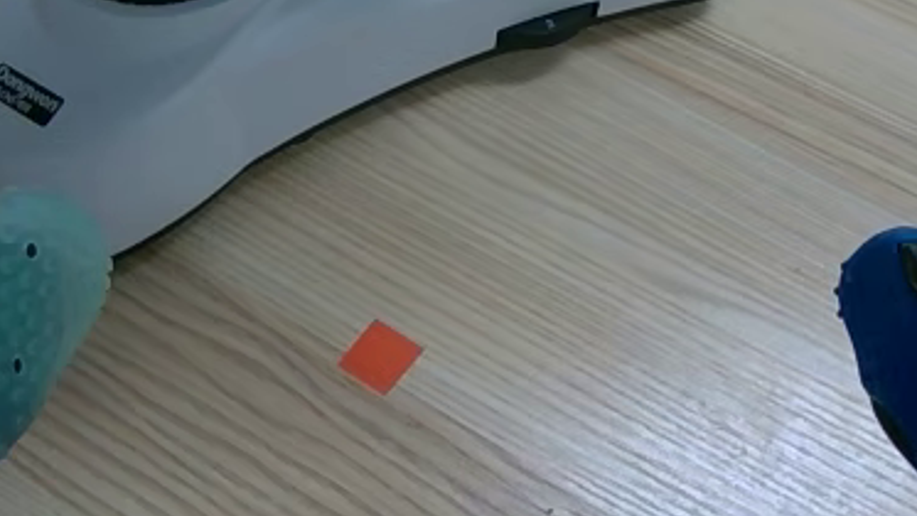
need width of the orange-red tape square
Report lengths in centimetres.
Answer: 1.9
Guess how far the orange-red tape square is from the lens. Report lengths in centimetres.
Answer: 30.3
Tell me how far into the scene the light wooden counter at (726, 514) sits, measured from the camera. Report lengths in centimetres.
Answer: 28.9
